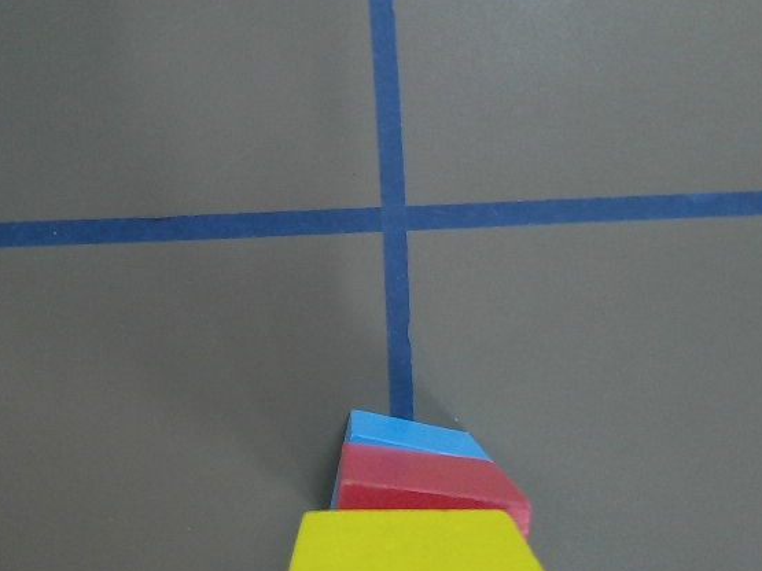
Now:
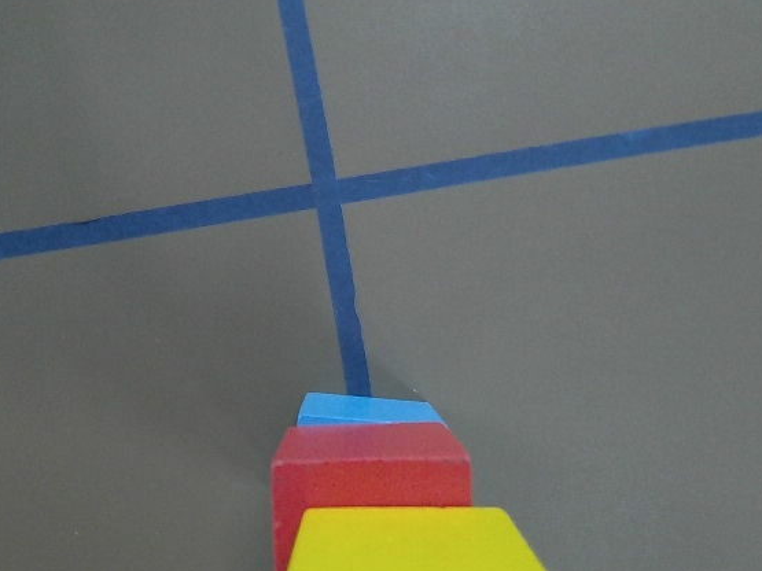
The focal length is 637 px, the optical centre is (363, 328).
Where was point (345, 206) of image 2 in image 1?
[410, 233]
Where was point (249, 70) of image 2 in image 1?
[334, 91]
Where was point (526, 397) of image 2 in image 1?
[564, 439]
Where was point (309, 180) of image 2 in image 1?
[379, 204]
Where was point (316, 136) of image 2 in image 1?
[391, 162]
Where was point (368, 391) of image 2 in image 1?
[411, 415]
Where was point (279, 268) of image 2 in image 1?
[339, 285]
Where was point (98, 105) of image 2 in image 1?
[184, 107]
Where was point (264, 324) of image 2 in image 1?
[318, 338]
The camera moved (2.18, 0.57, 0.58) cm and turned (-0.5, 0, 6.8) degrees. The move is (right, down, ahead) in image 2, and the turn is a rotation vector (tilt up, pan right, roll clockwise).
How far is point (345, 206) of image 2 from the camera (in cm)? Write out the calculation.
Match in image 1: (410, 233)
Lens distortion: small
Corrected for the turn = (410, 233) rotated by (0.5, 0, -6.8) degrees = (398, 222)
Parallax in x = 398 - 345 = 53 px
Pixels from centre = 398 - 363 = 35 px
Depth = (focal length · move right - pixels from centre · move ahead) / parallax = (637 · 2.18 - 35 · 0.58) / 53 = (1388.66 - 20.3) / 53 = 1368.36 / 53 = 25.8 cm
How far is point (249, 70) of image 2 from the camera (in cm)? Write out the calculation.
Match in image 1: (334, 91)
Lens distortion: small
Corrected for the turn = (334, 91) rotated by (0.5, 0, -6.8) degrees = (306, 90)
Parallax in x = 306 - 249 = 57 px
Pixels from centre = 306 - 363 = -57 px
Depth = (focal length · move right - pixels from centre · move ahead) / parallax = (637 · 2.18 - (-57) · 0.58) / 57 = (1388.66 - (-33.06)) / 57 = 1421.72 / 57 = 24.9 cm
